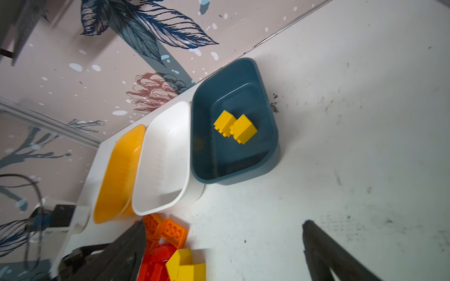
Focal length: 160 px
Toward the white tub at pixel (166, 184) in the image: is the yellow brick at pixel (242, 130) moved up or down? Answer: down
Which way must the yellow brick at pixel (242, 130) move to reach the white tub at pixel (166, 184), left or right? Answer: left
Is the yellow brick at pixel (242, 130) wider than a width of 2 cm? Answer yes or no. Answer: yes
